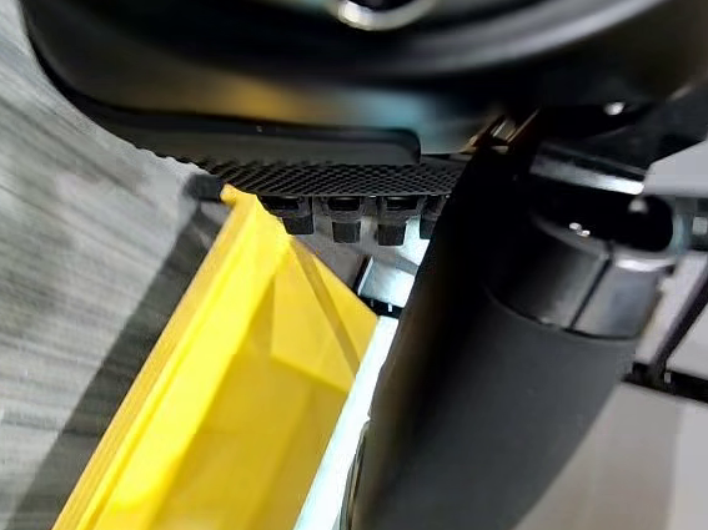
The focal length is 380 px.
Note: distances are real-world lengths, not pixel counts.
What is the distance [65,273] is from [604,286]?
70.5 centimetres

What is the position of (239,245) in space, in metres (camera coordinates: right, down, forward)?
(-0.160, -0.028, 0.539)

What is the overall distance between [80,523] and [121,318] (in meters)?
0.297

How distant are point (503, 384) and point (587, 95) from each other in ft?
0.140

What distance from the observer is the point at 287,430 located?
26.20 inches

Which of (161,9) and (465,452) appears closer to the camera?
(161,9)

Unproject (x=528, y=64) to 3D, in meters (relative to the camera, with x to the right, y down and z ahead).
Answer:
(0.020, -0.023, 0.042)

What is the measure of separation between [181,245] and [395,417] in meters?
0.695

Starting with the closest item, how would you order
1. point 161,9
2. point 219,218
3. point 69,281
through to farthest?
point 161,9
point 69,281
point 219,218

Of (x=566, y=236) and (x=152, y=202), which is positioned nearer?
(x=566, y=236)

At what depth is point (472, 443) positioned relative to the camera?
6.6 centimetres

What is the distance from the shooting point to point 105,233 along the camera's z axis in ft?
2.000

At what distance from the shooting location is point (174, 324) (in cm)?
51.4

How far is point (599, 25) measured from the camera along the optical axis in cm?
3.8

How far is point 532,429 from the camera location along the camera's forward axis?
0.203 feet

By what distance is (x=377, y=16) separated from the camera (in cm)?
4.1

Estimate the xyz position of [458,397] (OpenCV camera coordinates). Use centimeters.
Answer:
(1.8, 2.2, 6.3)

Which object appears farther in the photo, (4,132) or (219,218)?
(219,218)

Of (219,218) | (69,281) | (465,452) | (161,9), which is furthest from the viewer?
(219,218)

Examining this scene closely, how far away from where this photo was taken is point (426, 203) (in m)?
0.123

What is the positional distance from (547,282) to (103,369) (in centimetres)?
75.0

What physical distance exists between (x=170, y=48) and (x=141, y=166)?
67.5cm

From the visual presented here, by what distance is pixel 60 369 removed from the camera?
1.962 feet
